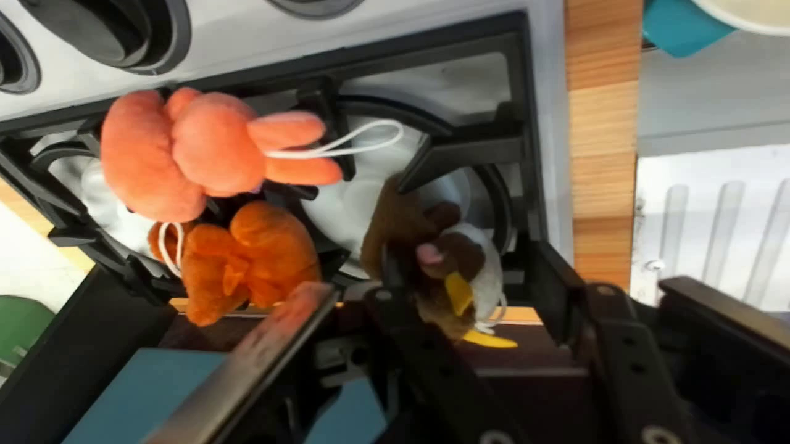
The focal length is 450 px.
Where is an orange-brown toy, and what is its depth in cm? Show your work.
Position in the image: (248, 261)
Opposite edges: (182, 279), (310, 238)
Size in the image = sqrt((310 - 182)^2 + (279 - 238)^2) = 134 px
Physical size: about 5.6 cm
Distance = focal length * physical size / size in the image = 450 * 5.6 / 134 = 18.8 cm
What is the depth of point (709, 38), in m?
0.17
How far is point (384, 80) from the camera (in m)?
0.16
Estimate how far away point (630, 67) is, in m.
0.15
